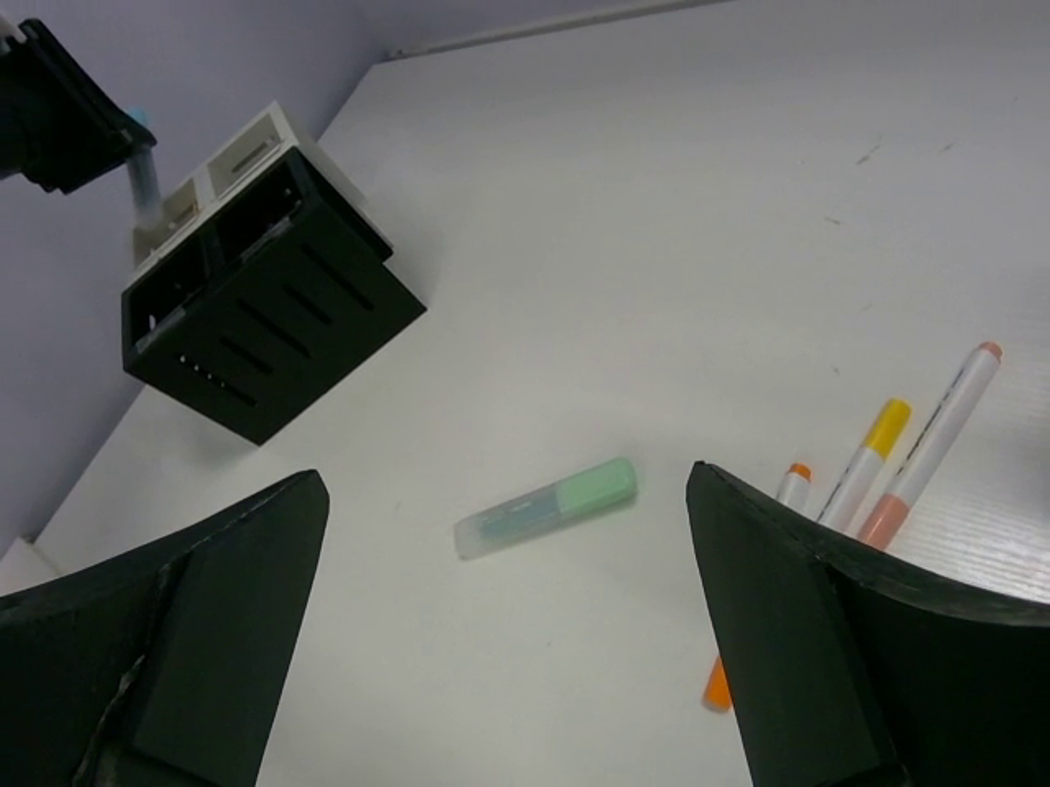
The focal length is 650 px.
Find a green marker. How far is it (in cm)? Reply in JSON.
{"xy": [548, 509], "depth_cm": 36.9}
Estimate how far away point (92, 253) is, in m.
0.66
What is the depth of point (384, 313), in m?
0.51
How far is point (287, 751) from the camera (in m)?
0.39
